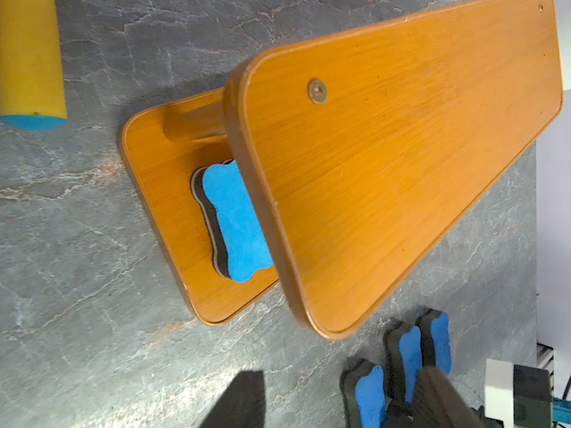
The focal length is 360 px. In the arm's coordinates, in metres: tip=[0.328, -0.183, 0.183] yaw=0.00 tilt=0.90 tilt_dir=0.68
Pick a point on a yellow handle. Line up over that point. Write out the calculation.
Yellow handle: at (31, 85)
Where the gripper would land: (140, 286)
Error right in the picture ≈ -0.054 m
Error up in the picture ≈ 0.096 m
Picture right, in the arm's axes = (cos(yaw), sin(yaw)) = (cos(0.00), sin(0.00)) = (1.000, 0.000)
Picture up, in the arm's axes = (-sin(yaw), cos(yaw)) = (0.000, 1.000)
Move = error right × picture right + error up × picture up = -0.054 × (1.000, 0.000) + 0.096 × (0.000, 1.000) = (-0.054, 0.096) m
Target = tip + move = (0.328, -0.183) + (-0.054, 0.096) = (0.274, -0.087) m
Length of the move = √((-0.054)² + 0.096²) = 0.110 m
Lined up before the move (within 0.02 m)? 0.110 ≥ 0.02, so no
